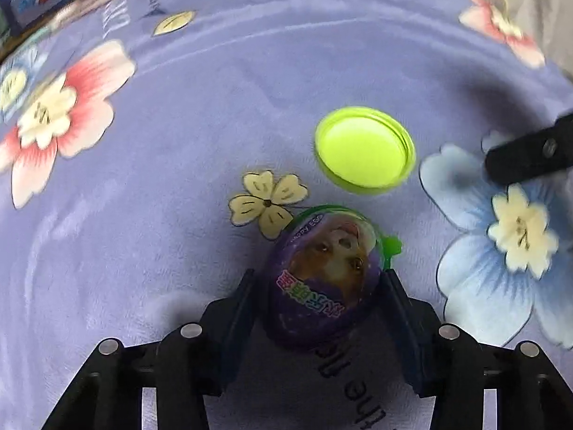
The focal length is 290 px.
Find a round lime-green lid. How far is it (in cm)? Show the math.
Pixel: (364, 150)
Edge pixels: (314, 150), (415, 150)
Apparent size = 415 - 314 = 101 px
True size ≈ 5.9 cm
Distance from the camera = focal length × true size / apparent size = 290 × 5.9 / 101 = 16.9 cm
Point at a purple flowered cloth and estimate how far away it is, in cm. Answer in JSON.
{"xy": [233, 89], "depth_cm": 18.1}
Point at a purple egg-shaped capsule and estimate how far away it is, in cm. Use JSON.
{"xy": [327, 276], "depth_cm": 10.5}
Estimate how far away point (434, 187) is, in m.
0.158
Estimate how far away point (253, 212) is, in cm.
14.1
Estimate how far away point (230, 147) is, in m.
0.159
